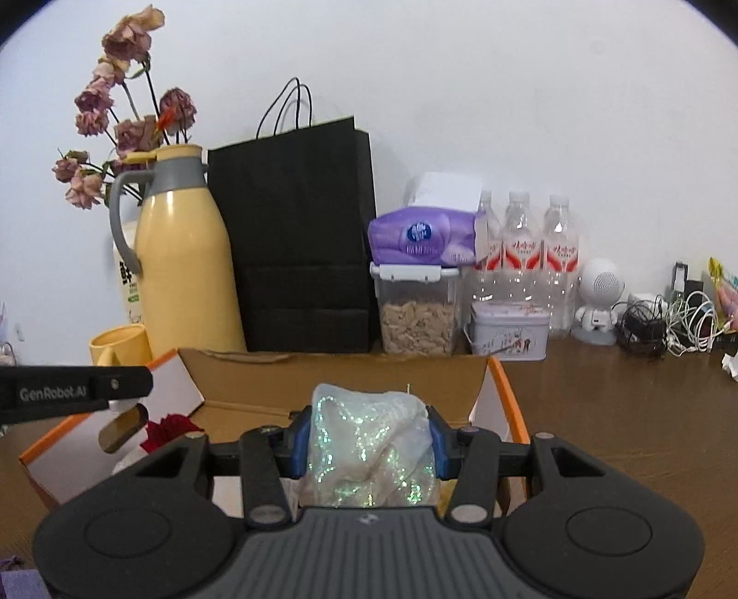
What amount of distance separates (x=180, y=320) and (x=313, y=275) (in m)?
0.19

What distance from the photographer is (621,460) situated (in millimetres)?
223

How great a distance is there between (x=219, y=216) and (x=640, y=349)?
65.0 centimetres

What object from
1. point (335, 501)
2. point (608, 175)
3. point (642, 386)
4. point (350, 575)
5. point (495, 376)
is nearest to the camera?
point (350, 575)

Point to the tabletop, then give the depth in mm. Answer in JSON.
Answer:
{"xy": [623, 415], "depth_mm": 283}

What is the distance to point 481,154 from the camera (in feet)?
1.53

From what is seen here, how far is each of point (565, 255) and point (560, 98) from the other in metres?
0.27

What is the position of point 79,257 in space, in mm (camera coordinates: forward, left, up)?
(697, 828, 213)

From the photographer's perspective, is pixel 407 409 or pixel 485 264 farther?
pixel 485 264

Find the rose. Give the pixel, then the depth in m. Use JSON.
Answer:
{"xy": [169, 426], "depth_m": 0.234}

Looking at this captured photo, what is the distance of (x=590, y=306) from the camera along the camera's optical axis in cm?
47.5

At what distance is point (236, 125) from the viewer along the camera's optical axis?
1.692ft

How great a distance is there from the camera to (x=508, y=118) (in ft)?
1.43

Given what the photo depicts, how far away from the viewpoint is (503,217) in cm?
48.8

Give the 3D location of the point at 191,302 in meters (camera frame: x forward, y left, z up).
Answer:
(0.376, 0.217, 0.036)

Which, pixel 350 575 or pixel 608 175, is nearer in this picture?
pixel 350 575

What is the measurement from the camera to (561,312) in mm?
484

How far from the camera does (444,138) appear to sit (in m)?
0.47

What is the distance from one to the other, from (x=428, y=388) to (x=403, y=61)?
512 millimetres

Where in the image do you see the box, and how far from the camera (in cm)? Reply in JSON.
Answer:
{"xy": [503, 392], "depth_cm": 22.5}
